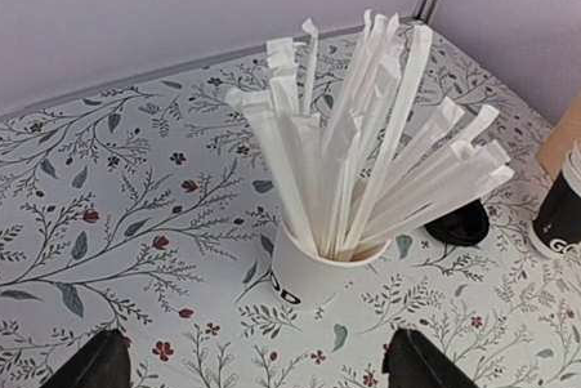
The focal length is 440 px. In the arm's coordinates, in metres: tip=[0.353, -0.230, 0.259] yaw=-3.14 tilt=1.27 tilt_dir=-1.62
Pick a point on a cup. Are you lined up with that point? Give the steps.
Cup: pixel (577, 201)
Where the gripper would land if lowered straight down: below the image
Error right in the image ≈ 0.374 m
Error up in the image ≈ 0.197 m
Image right, in the arm's axes = (cos(yaw), sin(yaw)) = (cos(-3.14), sin(-3.14)) = (-1.000, -0.002)
Image up, in the arm's axes = (-sin(yaw), cos(yaw)) = (0.002, -1.000)
Move = error right × image right + error up × image up = 0.374 × (-1.000, -0.002) + 0.197 × (0.002, -1.000) = (-0.374, -0.198) m
Target = tip + move = (0.353, -0.230) + (-0.374, -0.198) = (-0.021, -0.428) m
Length of the move = √((-0.374)² + (-0.198)²) = 0.423 m
Lined up (within 0.02 m)? 0.423 ≥ 0.02, so no
